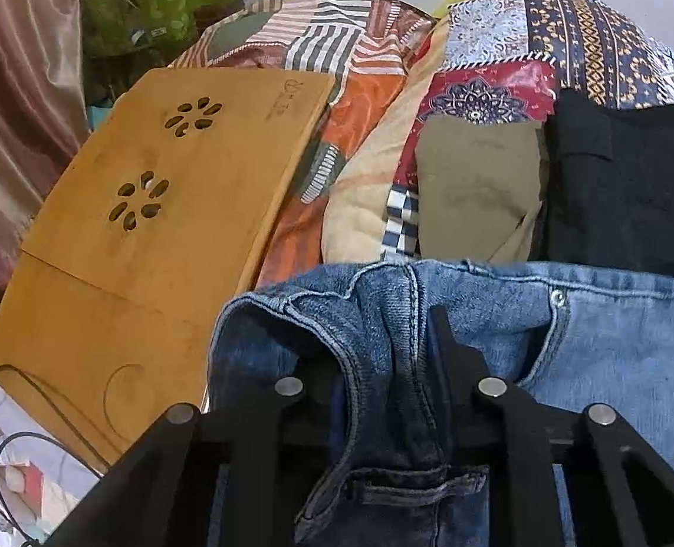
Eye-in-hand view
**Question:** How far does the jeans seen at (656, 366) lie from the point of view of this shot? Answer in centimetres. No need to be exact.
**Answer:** Approximately 13 cm.

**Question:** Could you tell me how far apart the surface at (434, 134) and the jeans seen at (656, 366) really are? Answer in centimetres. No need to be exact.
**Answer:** The distance is about 24 cm.

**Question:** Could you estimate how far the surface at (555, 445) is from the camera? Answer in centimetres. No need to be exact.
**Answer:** It's about 6 cm away.

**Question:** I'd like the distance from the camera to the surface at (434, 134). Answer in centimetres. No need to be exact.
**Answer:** 27 cm, roughly.

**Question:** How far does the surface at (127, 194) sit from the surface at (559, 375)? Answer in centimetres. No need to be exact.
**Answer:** roughly 42 cm

